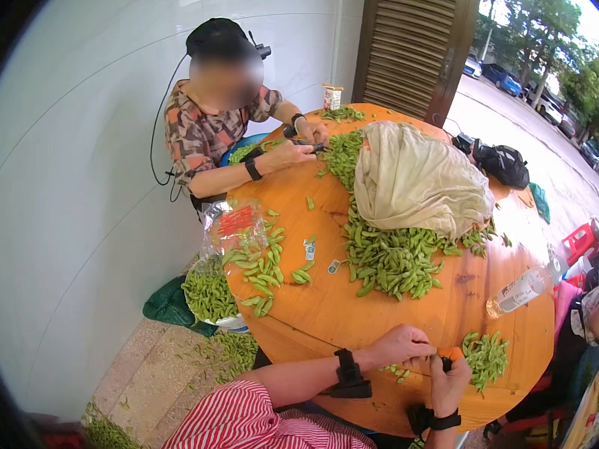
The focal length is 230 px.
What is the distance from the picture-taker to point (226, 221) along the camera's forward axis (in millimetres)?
494

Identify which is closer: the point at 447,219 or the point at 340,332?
the point at 340,332

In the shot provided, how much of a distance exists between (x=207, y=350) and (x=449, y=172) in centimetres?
122.7

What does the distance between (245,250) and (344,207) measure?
0.26 metres

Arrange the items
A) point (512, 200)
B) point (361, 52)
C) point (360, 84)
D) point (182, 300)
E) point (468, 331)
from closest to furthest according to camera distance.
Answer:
point (468, 331) → point (512, 200) → point (182, 300) → point (361, 52) → point (360, 84)

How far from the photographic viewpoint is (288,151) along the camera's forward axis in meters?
0.55

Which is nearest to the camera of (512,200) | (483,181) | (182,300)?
(483,181)

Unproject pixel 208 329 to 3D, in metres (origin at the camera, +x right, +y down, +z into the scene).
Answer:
(-0.458, 0.511, 0.986)

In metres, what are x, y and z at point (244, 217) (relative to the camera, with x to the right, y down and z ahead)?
(-0.121, -0.016, 0.499)

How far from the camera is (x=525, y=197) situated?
0.62m

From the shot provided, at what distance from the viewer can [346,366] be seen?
0.976 ft

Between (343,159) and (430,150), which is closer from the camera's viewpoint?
(430,150)

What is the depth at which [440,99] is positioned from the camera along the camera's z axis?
1427mm

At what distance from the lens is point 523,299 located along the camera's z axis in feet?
0.91

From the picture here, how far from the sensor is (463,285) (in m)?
0.44

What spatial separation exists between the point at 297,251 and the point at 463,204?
0.43 meters

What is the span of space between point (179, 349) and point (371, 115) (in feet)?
4.73

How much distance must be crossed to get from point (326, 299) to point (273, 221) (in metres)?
0.22

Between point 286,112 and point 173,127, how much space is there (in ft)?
1.38

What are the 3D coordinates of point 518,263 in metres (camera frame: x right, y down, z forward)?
(0.655, 0.122, 0.449)

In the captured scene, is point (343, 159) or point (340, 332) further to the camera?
point (343, 159)

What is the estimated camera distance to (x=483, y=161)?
2.241ft

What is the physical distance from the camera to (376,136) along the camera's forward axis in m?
0.55
